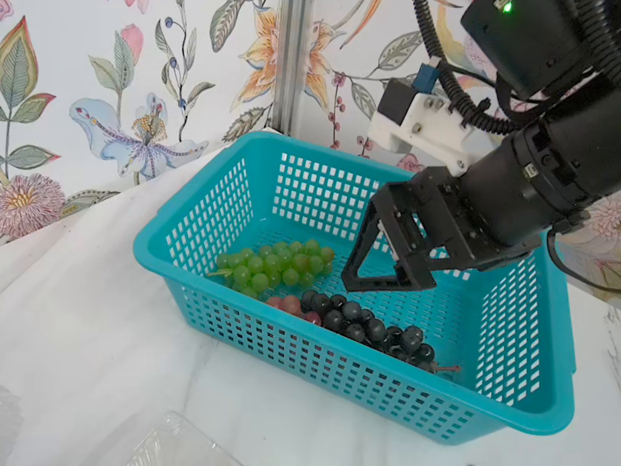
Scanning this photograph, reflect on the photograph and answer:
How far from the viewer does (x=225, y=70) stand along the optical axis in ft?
2.164

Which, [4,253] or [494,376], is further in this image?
[4,253]

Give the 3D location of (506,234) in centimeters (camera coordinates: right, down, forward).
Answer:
(11.6, 0.2, 27.5)

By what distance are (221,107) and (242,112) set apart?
54 millimetres

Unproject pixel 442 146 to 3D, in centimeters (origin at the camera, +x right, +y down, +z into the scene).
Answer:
(8.9, -5.5, 31.4)

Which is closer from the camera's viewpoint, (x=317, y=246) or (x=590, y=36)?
(x=590, y=36)

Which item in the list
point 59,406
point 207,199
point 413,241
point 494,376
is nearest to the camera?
point 413,241

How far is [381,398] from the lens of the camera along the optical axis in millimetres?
354

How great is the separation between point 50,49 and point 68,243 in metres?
0.204

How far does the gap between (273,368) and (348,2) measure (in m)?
0.526

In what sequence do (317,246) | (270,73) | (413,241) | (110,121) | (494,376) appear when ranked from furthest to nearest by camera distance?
(270,73), (110,121), (317,246), (494,376), (413,241)

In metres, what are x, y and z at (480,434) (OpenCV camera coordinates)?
(0.129, 0.147, 0.339)

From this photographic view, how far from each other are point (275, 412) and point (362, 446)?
7.8cm

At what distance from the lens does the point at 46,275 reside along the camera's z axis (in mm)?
440

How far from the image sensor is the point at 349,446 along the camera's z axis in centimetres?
35.8

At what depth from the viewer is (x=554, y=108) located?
10.05 inches

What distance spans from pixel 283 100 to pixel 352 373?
0.559 metres

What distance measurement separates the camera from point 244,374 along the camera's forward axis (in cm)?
39.2

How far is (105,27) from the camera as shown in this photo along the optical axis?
477mm

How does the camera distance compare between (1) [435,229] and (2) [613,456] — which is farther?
(2) [613,456]

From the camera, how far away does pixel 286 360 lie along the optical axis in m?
0.379

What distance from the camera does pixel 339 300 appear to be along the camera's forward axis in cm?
39.7

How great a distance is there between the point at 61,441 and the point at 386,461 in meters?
0.268
